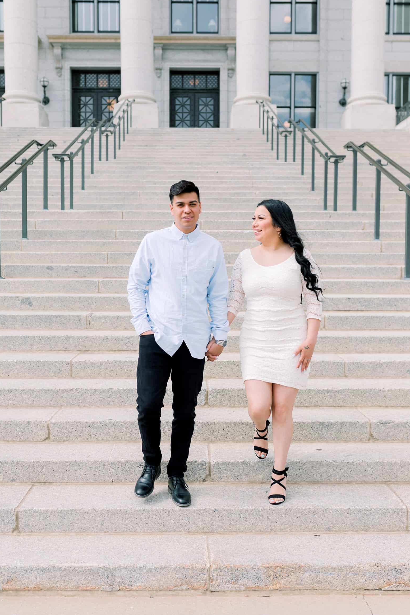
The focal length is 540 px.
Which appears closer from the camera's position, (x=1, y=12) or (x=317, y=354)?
(x=317, y=354)

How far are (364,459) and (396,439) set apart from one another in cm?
46

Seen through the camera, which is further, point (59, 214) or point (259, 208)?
point (59, 214)

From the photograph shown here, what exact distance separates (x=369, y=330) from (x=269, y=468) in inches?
84.7

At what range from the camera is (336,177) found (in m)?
7.75

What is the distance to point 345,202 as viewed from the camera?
8.39m

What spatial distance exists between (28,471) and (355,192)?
6201 millimetres

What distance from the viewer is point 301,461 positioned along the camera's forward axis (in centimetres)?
357

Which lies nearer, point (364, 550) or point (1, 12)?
point (364, 550)

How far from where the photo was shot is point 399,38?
22.6 meters

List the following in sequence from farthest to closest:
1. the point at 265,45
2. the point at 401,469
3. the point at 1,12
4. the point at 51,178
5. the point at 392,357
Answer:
the point at 1,12 → the point at 265,45 → the point at 51,178 → the point at 392,357 → the point at 401,469

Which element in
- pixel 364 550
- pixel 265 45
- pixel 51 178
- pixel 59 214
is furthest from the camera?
pixel 265 45

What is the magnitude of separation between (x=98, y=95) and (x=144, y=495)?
22448mm

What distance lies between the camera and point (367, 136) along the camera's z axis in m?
13.6

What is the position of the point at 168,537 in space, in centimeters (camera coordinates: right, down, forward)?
(-21, 135, 313)

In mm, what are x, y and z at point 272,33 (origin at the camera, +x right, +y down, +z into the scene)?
(2862, -11542, 22636)

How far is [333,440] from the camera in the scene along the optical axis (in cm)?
388

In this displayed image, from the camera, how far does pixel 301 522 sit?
3.20 meters

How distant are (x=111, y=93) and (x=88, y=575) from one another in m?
22.8

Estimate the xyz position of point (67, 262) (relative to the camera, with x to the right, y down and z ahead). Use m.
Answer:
(-1.61, -0.53, 6.29)

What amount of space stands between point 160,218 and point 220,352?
455cm

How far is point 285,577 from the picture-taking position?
2.85 meters

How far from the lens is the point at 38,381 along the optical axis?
4.40m
